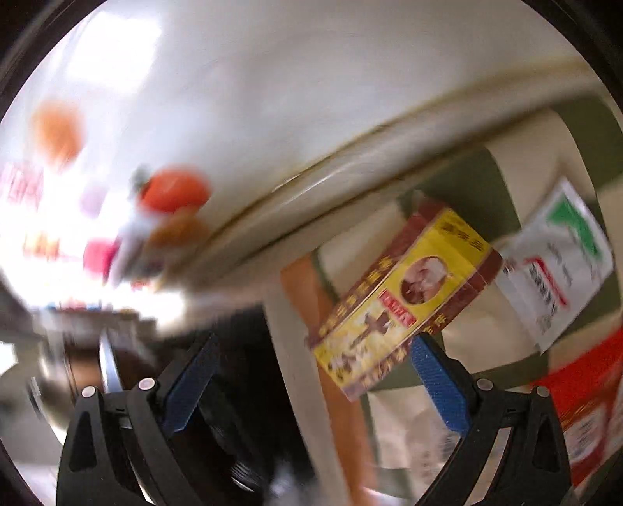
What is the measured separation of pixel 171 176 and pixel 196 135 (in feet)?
0.140

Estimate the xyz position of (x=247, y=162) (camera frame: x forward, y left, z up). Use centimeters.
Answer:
(14.5, 4.3, 6.7)

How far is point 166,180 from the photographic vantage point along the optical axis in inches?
5.55

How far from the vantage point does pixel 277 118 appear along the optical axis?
0.117 m

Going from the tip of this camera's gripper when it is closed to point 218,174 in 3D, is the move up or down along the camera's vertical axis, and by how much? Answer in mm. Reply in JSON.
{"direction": "up", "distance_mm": 96}

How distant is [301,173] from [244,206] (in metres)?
0.058

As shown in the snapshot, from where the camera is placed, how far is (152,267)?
25.3 cm

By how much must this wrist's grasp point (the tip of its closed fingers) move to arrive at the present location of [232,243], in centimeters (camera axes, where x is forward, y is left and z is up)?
(7.5, 7.1, 5.2)

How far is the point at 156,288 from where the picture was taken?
0.978ft

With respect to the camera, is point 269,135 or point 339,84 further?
point 269,135

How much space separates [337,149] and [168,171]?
4.62 inches

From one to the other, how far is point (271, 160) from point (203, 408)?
0.269 metres

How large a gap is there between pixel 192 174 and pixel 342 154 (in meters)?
0.104

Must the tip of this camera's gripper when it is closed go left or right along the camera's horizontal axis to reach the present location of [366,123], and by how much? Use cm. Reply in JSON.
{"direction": "right", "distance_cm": 3.4}

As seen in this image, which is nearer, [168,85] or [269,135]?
[168,85]

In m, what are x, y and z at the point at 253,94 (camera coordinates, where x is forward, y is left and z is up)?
(0.098, 0.030, 0.087)

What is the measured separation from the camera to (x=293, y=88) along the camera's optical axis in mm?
100

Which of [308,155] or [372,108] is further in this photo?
[308,155]

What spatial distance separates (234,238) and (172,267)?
118 millimetres

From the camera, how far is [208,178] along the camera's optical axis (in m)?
0.150

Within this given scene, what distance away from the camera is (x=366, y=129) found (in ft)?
0.429

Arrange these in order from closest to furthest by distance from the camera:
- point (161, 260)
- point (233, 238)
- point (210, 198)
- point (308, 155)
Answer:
1. point (308, 155)
2. point (210, 198)
3. point (233, 238)
4. point (161, 260)

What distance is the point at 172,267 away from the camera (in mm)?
256

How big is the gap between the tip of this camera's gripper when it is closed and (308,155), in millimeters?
107

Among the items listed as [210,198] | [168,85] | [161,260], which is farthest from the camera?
[161,260]

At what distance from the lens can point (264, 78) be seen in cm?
9.0

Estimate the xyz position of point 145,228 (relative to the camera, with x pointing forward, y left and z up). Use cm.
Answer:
(18.5, 15.8, 3.3)
